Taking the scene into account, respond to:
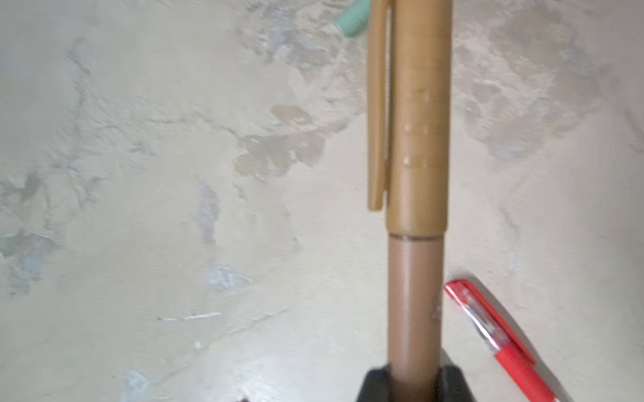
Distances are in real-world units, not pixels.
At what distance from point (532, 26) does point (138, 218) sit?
264 mm

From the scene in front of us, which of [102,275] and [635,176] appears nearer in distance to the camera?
[635,176]

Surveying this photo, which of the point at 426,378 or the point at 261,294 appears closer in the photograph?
the point at 426,378

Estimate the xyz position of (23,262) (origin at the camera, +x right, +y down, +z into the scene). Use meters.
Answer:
(-0.183, 0.033, 0.334)

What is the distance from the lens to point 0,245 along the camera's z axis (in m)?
0.346

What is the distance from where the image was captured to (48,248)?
330 millimetres

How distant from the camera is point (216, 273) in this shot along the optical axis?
277mm

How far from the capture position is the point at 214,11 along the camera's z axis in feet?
1.068

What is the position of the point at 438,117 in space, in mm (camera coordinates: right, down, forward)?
(23, -16, 84)

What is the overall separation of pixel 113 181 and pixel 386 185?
27.1 cm

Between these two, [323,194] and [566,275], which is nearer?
[566,275]

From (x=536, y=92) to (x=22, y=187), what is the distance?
34.4 centimetres

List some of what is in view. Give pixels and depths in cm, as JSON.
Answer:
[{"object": "gold cap", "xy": [417, 80], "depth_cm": 8.3}]

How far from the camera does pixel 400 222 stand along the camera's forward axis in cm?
8.9

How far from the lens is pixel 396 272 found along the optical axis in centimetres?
9.0

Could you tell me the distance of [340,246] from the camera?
0.822 feet

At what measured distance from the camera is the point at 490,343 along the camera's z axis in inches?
7.96

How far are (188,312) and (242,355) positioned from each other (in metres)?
0.042
